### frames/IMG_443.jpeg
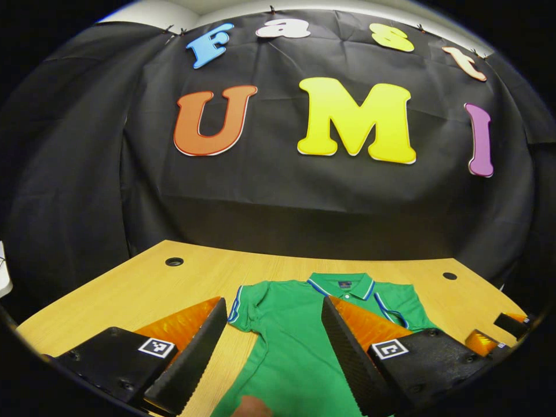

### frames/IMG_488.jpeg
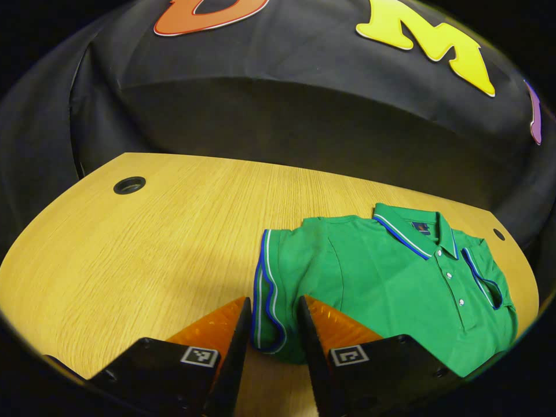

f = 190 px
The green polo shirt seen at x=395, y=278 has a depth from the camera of 15.8 centimetres.
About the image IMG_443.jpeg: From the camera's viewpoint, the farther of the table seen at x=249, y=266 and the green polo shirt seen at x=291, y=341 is the table.
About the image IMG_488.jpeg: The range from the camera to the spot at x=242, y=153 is 31.1 centimetres.
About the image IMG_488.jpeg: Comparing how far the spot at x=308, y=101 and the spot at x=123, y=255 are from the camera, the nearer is the spot at x=123, y=255.
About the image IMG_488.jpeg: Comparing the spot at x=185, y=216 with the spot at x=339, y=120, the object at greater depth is the spot at x=339, y=120.
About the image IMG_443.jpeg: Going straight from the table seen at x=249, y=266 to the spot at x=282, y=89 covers 55.8 centimetres.
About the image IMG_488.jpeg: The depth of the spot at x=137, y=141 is 28.9 centimetres.
